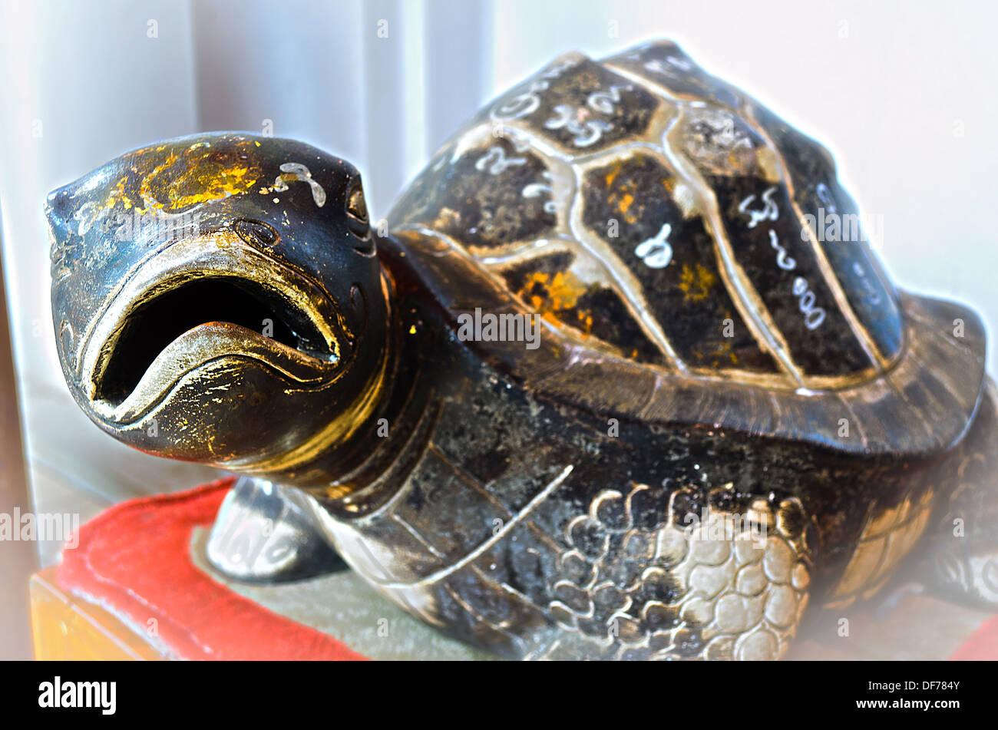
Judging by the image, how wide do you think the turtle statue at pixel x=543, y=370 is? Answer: 0.264 m.
